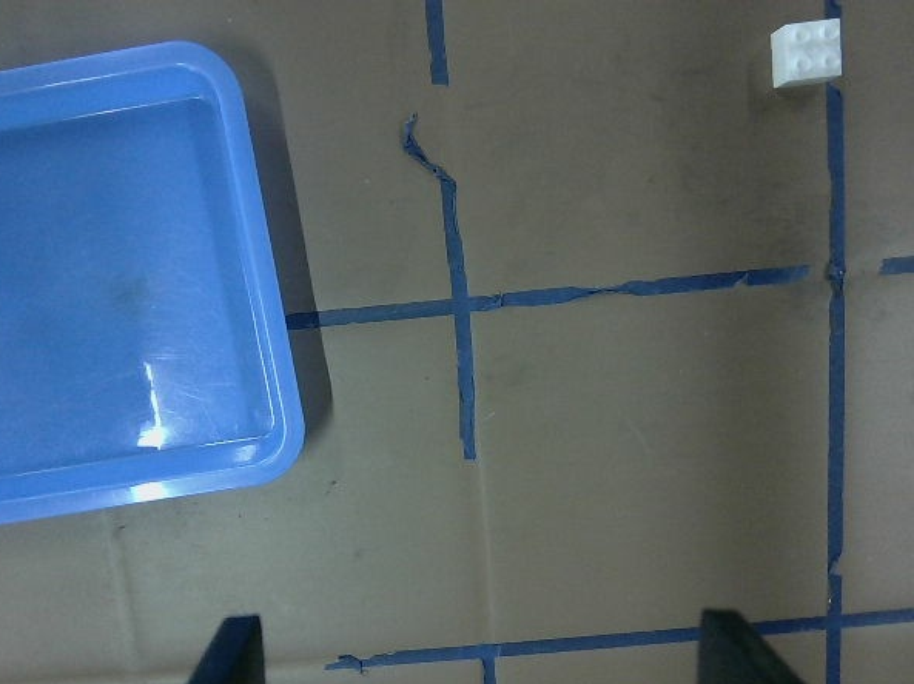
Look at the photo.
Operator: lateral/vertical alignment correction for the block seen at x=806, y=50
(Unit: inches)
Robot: right: 8.1 inches / up: 8.4 inches
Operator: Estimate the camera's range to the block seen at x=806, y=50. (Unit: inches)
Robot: 16.1 inches
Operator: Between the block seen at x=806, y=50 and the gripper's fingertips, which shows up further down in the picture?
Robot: the gripper's fingertips
